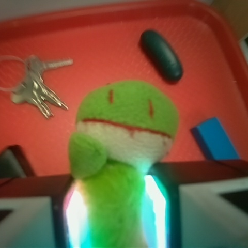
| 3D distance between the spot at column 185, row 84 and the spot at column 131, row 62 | 74 mm. |
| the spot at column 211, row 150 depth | 185 mm. |
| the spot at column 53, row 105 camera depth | 184 mm. |
